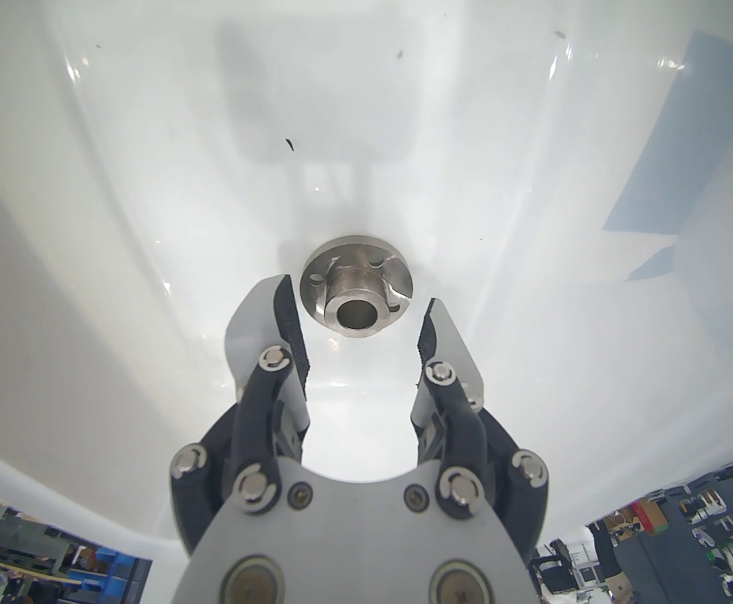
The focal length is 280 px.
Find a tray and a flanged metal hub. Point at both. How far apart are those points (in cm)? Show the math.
Tray: pixel (170, 171), depth ≈ 10.6 cm
Flanged metal hub: pixel (357, 287), depth ≈ 12.3 cm
Difference in the image plane ≈ 8.8 cm
Depth difference = 12.3 - 10.6 = 1.7 cm
Total distance = √(difference in the image plane² + depth difference²) = √(8.8² + 1.7²) = 9.0 cm
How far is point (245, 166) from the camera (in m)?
0.107
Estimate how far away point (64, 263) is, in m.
0.128
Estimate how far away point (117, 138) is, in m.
0.097
